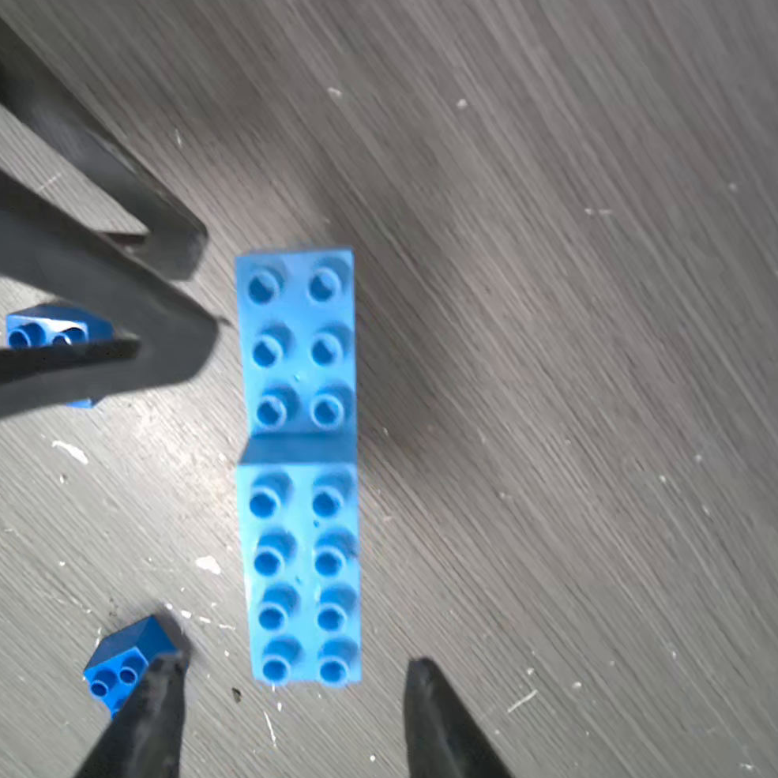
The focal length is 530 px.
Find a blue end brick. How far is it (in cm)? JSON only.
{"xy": [298, 467], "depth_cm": 13.1}
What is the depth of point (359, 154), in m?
0.184
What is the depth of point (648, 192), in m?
0.179
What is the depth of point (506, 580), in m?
0.224
